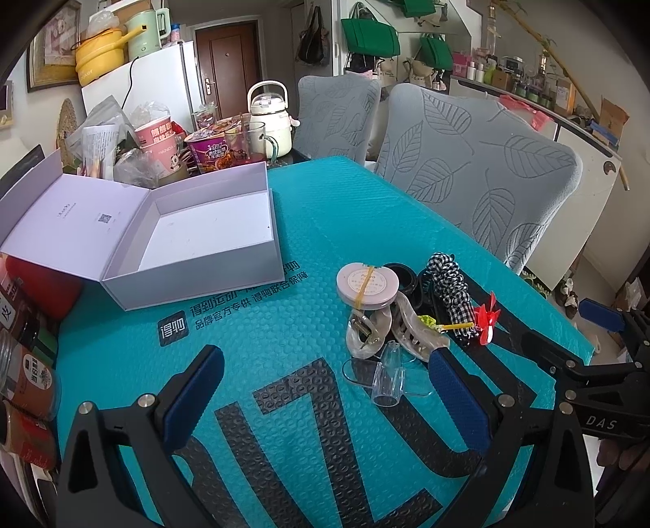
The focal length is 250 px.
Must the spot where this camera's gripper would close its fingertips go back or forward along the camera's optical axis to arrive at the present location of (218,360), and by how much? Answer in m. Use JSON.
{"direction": "back", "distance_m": 0.030}

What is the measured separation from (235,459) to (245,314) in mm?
145

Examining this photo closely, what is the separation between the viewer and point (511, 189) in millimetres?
338

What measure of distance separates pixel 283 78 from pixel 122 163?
10.562 feet

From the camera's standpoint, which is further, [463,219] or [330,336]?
[463,219]

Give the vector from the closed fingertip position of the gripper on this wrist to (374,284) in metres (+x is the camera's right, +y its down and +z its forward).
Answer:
(0.044, -0.026, 0.080)

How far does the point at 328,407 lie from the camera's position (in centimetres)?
18.3

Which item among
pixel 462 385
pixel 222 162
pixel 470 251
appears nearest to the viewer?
pixel 462 385

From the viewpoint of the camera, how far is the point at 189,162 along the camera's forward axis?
53.9cm

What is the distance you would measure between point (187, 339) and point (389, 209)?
1.072ft

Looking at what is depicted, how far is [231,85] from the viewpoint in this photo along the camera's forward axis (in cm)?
273.4

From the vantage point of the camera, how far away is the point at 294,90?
2.431 metres

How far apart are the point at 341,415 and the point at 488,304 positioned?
20.1 centimetres

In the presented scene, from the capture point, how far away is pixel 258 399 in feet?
0.616

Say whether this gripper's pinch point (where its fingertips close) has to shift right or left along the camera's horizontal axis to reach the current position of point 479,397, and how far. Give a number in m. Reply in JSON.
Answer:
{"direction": "right", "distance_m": 0.053}

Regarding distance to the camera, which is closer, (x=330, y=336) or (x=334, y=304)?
(x=330, y=336)

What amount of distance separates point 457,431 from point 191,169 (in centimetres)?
71.3

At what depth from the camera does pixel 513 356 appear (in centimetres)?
19.3

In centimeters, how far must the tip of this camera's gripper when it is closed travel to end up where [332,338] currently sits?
10.0

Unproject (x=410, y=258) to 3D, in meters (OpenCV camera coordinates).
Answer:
(0.109, -0.020, 0.298)

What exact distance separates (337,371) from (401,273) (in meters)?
0.120

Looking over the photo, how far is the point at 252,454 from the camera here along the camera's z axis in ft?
0.505

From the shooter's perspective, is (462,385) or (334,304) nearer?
(462,385)

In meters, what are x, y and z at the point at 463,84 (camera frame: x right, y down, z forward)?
(0.877, -1.193, 1.033)

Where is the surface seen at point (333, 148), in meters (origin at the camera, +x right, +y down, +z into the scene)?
(0.033, -0.416, 0.747)

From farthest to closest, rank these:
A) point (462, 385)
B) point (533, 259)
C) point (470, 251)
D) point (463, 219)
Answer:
point (533, 259) > point (463, 219) > point (470, 251) > point (462, 385)

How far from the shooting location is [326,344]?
22.3 cm
